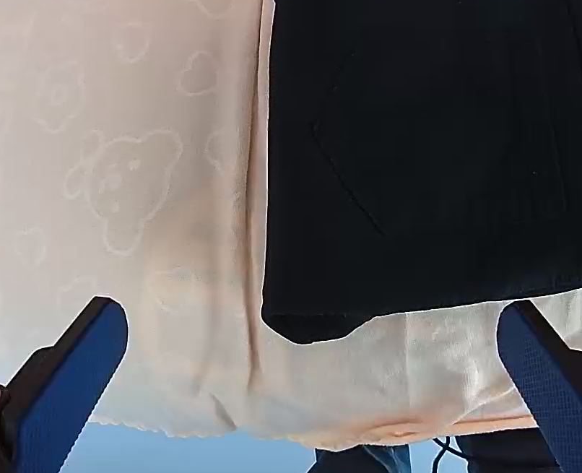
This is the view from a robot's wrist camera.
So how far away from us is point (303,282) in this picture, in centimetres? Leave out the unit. 20.3
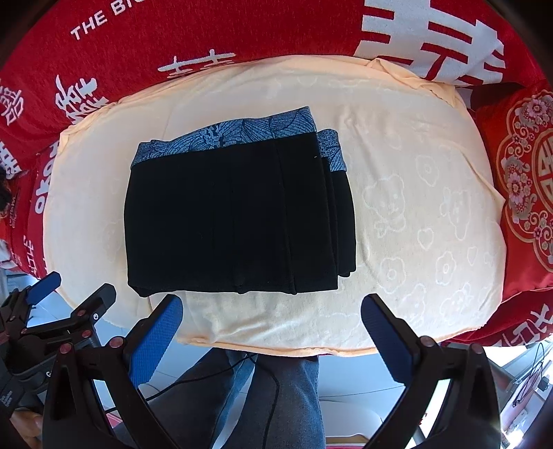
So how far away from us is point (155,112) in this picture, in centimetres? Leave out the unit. 33.1
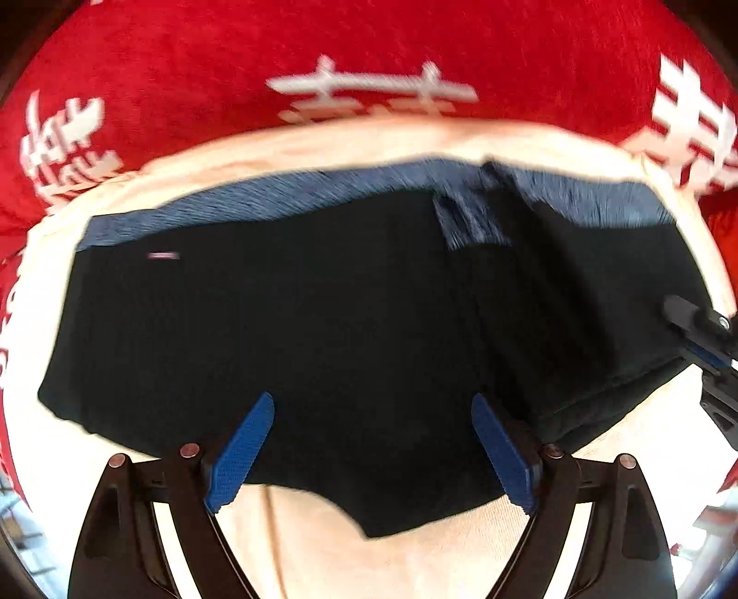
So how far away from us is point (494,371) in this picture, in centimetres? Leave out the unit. 12.2
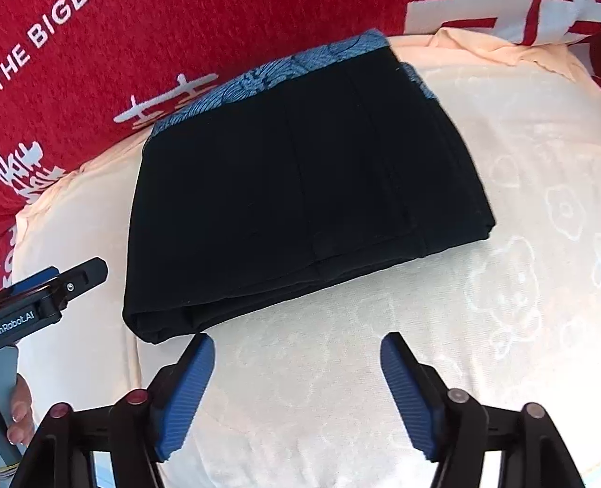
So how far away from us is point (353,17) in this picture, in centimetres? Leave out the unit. 22.0
